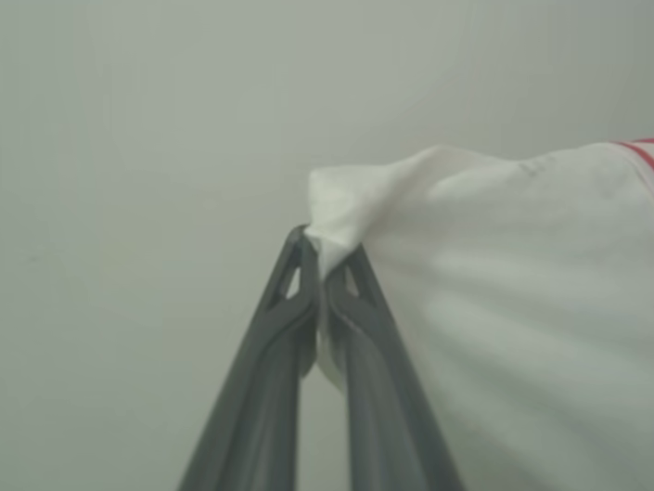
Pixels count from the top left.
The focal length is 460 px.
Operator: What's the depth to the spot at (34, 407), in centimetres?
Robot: About 60.9 cm
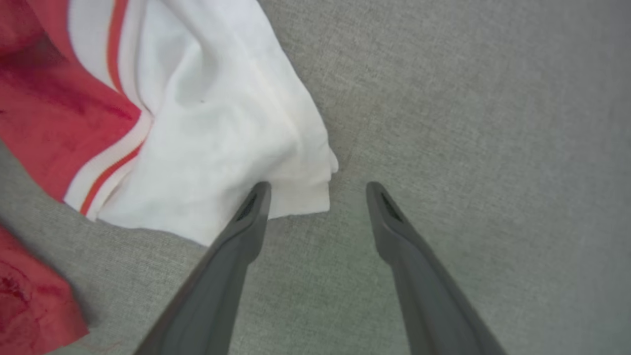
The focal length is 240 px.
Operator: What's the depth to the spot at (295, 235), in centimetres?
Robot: About 12.3 cm
